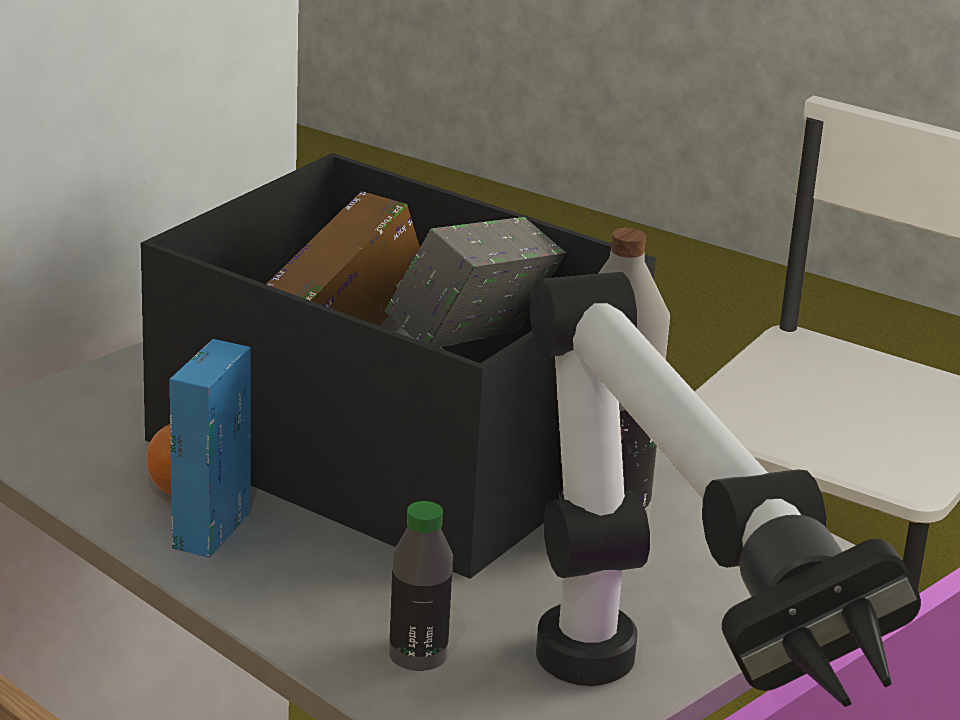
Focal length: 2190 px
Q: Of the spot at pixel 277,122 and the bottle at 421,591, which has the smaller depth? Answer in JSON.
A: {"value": "bottle at 421,591"}
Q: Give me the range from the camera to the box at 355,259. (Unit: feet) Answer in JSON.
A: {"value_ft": 7.0}
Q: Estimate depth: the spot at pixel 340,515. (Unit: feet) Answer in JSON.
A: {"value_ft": 6.9}
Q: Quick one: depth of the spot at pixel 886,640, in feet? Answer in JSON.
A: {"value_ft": 5.7}
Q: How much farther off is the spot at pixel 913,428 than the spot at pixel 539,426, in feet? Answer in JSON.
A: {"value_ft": 4.0}
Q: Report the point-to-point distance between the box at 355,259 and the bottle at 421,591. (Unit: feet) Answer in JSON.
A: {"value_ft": 1.4}
